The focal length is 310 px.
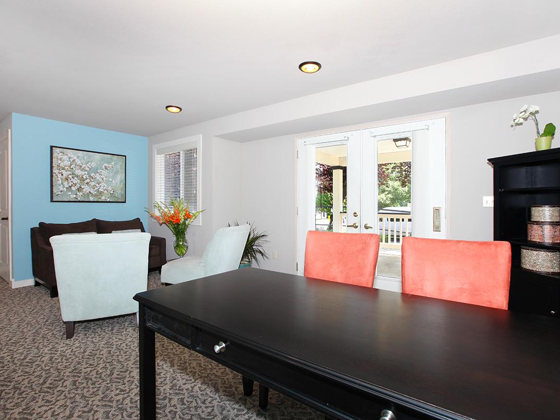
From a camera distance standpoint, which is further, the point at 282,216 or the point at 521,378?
the point at 282,216

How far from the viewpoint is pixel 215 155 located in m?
4.70

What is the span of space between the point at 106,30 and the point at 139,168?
3.78 metres

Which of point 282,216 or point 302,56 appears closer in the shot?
point 302,56

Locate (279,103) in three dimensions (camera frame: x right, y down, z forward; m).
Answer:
(-0.01, -1.30, 3.78)

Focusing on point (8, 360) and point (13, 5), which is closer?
point (13, 5)

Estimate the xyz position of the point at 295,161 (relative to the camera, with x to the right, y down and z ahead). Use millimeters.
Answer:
(227, -695, 4435)

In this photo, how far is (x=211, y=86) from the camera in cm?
330

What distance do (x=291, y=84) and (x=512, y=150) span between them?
222 centimetres

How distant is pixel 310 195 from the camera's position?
4350 millimetres

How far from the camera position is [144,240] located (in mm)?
2791

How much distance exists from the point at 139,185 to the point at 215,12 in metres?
4.40

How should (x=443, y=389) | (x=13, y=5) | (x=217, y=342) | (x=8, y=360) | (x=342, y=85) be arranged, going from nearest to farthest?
(x=443, y=389)
(x=217, y=342)
(x=13, y=5)
(x=8, y=360)
(x=342, y=85)

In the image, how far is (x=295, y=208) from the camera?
445 centimetres

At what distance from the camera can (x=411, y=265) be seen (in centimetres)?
165

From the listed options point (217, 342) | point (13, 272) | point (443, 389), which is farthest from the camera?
point (13, 272)

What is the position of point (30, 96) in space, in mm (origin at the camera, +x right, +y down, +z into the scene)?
(-2890, -1319, 3635)

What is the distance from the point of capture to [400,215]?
3597 mm

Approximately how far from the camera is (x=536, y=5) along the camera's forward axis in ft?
6.20

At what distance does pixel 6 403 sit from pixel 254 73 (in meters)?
3.01

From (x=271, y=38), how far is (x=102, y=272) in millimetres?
2349

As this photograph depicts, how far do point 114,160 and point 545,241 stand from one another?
5844 mm

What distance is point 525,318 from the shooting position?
111 centimetres
